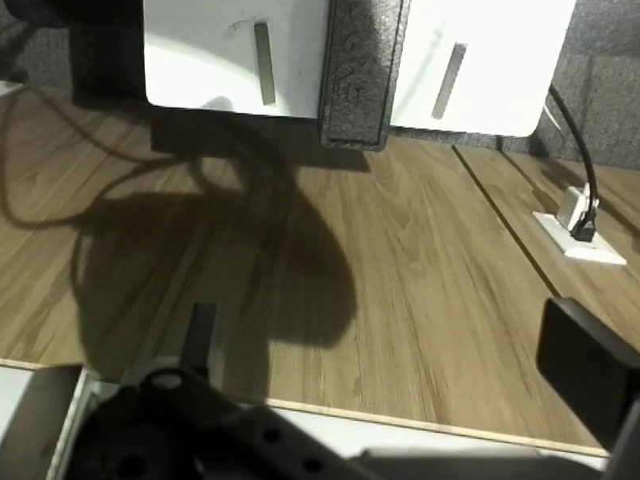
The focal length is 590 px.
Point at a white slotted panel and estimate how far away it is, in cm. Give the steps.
Pixel: (489, 19)
Opposite edges: (404, 37), (558, 58)
Apparent size = sqrt((558 - 404)^2 + (58 - 37)^2) = 155 px
Physical size ≈ 10.6 cm
Depth = focal length * physical size / apparent size = 590 * 10.6 / 155 = 40.3 cm
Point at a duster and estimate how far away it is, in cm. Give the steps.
Pixel: (364, 66)
Opposite edges: (325, 54), (399, 62)
Apparent size = sqrt((399 - 325)^2 + (62 - 54)^2) = 74 px
Physical size ≈ 5.3 cm
Depth = focal length * physical size / apparent size = 590 * 5.3 / 74 = 42.3 cm
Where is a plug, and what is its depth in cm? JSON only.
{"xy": [573, 206], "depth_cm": 84.2}
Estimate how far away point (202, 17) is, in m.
0.436
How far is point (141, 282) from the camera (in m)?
0.607
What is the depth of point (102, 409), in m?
0.111
